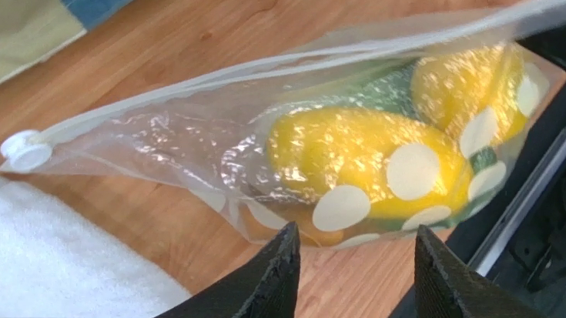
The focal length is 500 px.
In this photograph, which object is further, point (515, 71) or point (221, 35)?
point (221, 35)

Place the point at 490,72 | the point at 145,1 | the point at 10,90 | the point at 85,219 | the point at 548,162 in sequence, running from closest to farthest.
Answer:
the point at 490,72 < the point at 85,219 < the point at 10,90 < the point at 145,1 < the point at 548,162

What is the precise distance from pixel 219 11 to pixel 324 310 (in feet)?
0.827

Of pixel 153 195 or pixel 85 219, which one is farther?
pixel 153 195

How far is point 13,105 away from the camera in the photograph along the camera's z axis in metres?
0.365

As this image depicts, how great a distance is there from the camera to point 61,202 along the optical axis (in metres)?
0.330

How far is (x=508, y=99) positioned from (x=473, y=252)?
9.94 inches

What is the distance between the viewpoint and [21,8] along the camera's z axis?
0.995 ft

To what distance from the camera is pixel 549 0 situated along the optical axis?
8.01 inches

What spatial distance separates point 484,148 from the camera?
0.228m

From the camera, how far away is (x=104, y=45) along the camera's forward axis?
1.272ft

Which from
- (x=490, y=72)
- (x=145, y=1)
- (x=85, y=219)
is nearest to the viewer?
(x=490, y=72)

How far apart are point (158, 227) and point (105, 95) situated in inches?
4.02

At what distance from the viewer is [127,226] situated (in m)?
0.366

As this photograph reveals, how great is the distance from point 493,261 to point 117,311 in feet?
1.027

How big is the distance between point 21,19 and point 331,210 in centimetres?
21.2

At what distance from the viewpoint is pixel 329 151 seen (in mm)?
226

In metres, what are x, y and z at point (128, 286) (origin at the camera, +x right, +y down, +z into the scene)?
(-0.087, 0.074, 0.302)

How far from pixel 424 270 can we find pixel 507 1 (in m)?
0.471

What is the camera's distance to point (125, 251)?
1.059ft

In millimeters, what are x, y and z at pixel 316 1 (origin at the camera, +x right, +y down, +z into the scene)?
(30, -137, 439)

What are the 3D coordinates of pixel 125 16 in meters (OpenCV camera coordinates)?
(-0.115, -0.106, 0.396)

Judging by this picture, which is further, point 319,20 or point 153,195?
point 319,20
